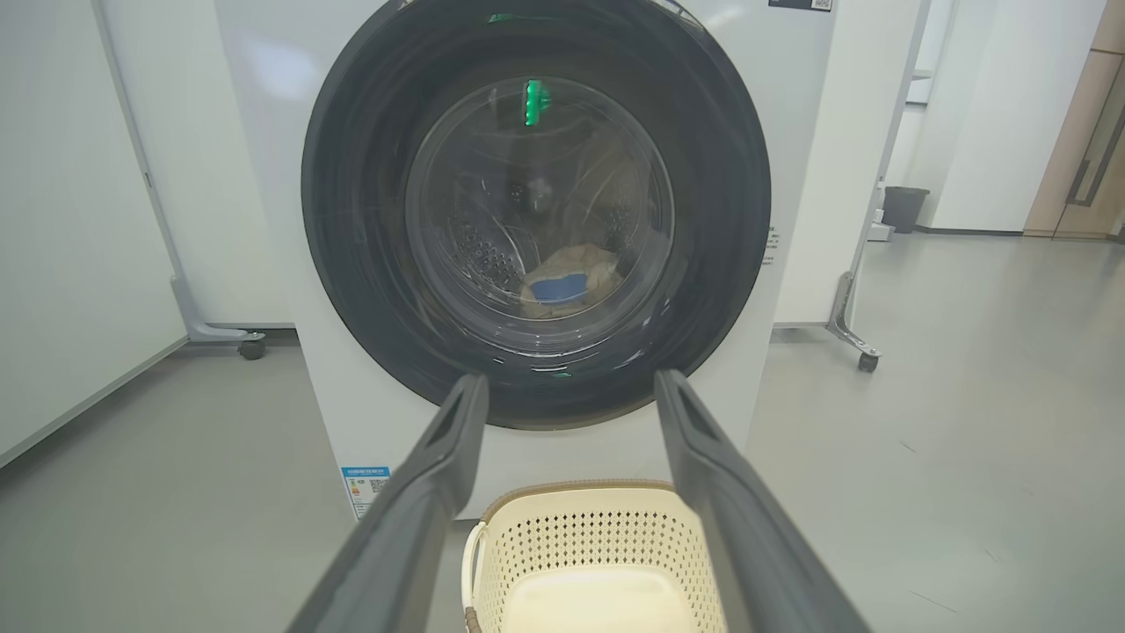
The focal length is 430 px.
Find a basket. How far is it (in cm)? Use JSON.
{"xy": [584, 561], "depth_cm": 58.2}
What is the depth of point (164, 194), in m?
1.002
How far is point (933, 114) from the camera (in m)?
2.662
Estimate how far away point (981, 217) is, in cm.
272.7
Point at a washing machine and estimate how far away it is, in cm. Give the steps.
Pixel: (529, 156)
Endpoints: (277, 258), (784, 258)
Size in the image = 784 - 277 = 507 px
Actual size ≈ 56.9 cm
Distance from the camera = focal length · actual size / size in the image = 430 · 56.9 / 507 = 48.3 cm
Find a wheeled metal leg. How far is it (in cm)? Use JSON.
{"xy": [838, 323], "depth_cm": 124.9}
